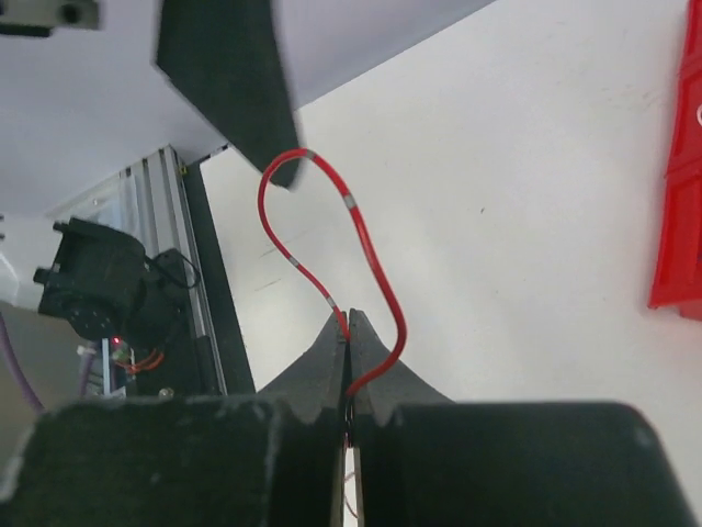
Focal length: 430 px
nearest to cam (pixel <553, 235>|pixel <47, 60>): pixel <553, 235>
pixel <9, 125> distance from viewpoint (cm): 54.8
depth of pixel <382, 75> (cm): 57.4
distance pixel <553, 235> to pixel <9, 125> (cm): 66.4
distance from pixel <259, 24> to pixel <382, 75> (cm): 50.2
pixel <216, 190> depth estimate (cm): 56.4
point-to-point distance pixel <216, 190>–pixel <663, 111> (cm): 50.6
